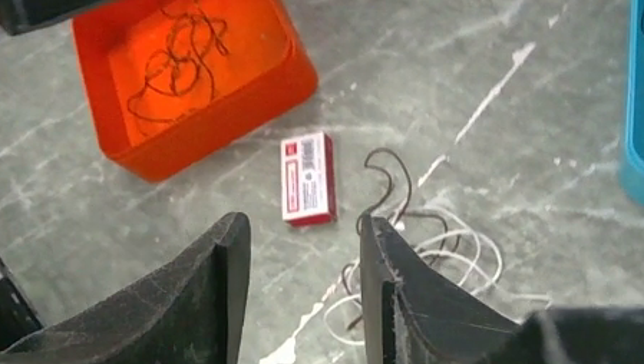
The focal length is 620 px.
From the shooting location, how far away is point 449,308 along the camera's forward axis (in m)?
0.087

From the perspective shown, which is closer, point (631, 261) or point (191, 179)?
point (631, 261)

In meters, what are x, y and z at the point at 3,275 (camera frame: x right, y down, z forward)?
(-0.292, 0.086, 0.575)

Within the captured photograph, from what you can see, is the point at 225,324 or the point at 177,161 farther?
the point at 177,161

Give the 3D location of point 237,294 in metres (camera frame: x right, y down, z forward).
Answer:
(-0.018, 0.024, 0.133)

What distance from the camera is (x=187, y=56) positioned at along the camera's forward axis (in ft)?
1.938

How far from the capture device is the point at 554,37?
473 millimetres

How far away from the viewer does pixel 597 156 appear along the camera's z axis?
1.418 ft

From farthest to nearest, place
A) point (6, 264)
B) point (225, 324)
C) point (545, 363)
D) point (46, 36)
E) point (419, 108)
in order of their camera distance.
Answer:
point (46, 36)
point (6, 264)
point (419, 108)
point (225, 324)
point (545, 363)

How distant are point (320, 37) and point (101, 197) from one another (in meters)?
0.246

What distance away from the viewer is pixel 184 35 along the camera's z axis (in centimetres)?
60.2

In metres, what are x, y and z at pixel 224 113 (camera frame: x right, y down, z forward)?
(-0.079, -0.056, 0.505)

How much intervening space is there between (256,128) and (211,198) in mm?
71

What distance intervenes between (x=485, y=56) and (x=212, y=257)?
41.6 centimetres

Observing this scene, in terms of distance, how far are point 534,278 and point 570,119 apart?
120 mm

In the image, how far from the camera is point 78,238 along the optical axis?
1.847 ft

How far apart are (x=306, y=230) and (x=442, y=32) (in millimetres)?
197

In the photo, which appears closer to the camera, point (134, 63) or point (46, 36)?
point (134, 63)

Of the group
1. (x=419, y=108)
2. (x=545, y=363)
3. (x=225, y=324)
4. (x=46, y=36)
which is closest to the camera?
(x=545, y=363)

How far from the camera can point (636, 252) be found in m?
0.403

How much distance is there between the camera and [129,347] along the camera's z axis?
0.242ft

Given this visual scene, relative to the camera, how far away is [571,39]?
0.468m

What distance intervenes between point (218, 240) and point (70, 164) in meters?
0.519
